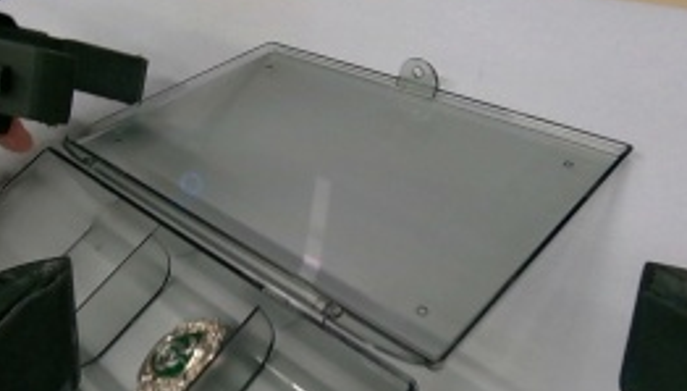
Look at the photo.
what is distance of the point at (x=190, y=11) to the camera -> Approx. 359 mm
i need the depth for the point at (x=171, y=295) -> Approx. 217 mm
the camera and the point at (x=93, y=22) more than 620 mm apart? Write 1 for yes and 0 for no. -> 0
What's the distance from my viewpoint to the point at (x=384, y=234)? -> Approx. 216 mm
What distance separates the point at (x=93, y=22) from the point at (x=384, y=234)? -> Approx. 286 mm
Tell me: the point at (x=226, y=213) or the point at (x=465, y=339), which is nearer the camera? -> The point at (x=465, y=339)
Please tell me the depth of the point at (x=559, y=279) as seen from the camera. -> Approx. 189 mm
